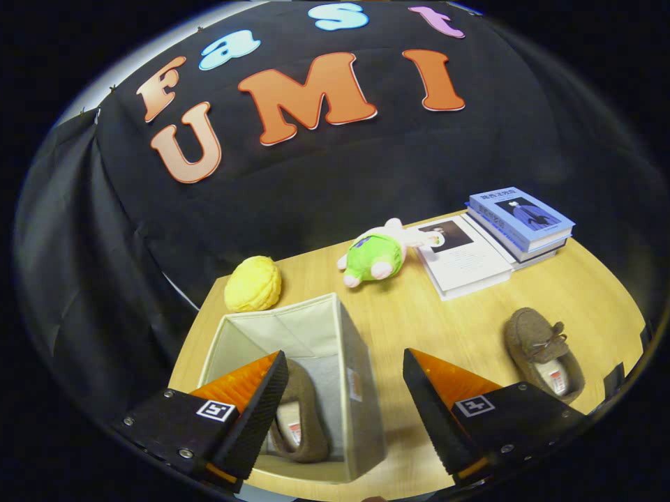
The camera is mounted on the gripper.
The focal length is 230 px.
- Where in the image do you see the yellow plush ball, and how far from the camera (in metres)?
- column 252, row 282, 0.518m
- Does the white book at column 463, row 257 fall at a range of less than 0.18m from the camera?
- No
